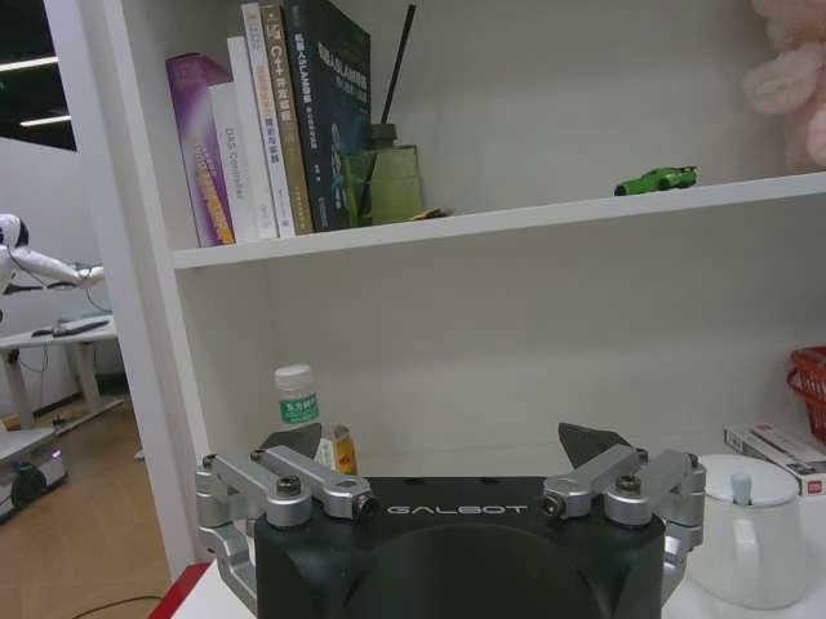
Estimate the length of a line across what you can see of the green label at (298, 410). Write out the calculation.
True span ≈ 3.7 cm
Edge pixels: (282, 414), (316, 407)
Span in pixels = √((316 - 282)² + (414 - 407)²) = 35 px
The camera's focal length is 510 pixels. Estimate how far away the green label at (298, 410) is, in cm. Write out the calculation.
Distance from the camera = focal length × true span / span in pixels = 510 × 3.7 / 35 = 53.9 cm
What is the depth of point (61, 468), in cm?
264.7
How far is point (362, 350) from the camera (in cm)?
76.4
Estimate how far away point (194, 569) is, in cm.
83.1
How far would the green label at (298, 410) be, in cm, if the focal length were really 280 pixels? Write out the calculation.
Distance from the camera = focal length × true span / span in pixels = 280 × 3.7 / 35 = 29.6 cm
